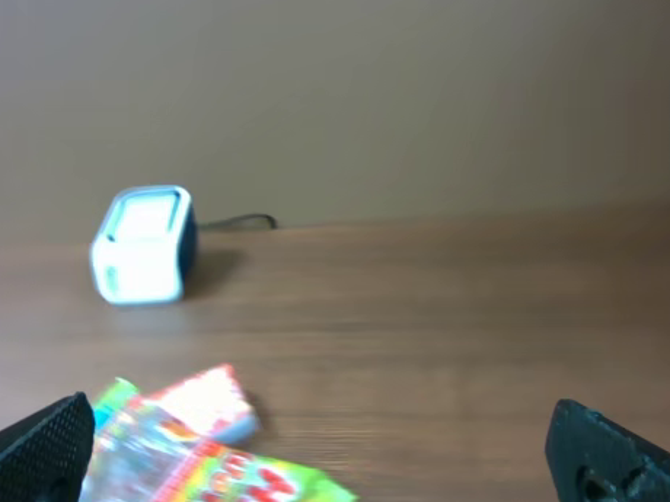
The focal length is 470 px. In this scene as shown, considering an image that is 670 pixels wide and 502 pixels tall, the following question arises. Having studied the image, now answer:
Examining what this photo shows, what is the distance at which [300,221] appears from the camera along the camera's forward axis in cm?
63.7

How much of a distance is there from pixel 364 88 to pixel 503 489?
0.436 metres

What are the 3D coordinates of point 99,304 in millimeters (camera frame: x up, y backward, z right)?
(-58, -500, -253)

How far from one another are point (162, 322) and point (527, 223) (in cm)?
43.5

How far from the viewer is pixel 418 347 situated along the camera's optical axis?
15.43 inches

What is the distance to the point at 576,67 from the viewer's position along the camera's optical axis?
537mm

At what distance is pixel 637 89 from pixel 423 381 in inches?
17.37

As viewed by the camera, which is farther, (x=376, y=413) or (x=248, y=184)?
(x=248, y=184)

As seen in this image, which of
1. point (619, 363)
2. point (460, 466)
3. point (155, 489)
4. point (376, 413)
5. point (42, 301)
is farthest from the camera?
point (42, 301)

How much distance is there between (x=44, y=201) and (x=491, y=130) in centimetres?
59.5

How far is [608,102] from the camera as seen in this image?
1.816 ft

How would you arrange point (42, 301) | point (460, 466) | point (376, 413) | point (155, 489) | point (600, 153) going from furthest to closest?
point (600, 153)
point (42, 301)
point (376, 413)
point (460, 466)
point (155, 489)

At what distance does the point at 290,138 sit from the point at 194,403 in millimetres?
365

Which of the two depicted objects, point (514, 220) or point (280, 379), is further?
point (514, 220)

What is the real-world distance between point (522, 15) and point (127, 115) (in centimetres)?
47.4

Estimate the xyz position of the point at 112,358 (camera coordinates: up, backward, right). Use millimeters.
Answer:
(-96, -415, -198)

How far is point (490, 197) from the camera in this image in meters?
0.612

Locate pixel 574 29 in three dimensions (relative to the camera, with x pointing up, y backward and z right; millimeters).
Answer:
(243, -520, 262)

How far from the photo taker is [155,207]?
0.519 meters

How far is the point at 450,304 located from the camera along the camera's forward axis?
1.449ft

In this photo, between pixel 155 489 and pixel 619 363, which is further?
pixel 619 363

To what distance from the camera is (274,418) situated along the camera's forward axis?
33.6cm

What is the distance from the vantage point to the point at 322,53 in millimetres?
537
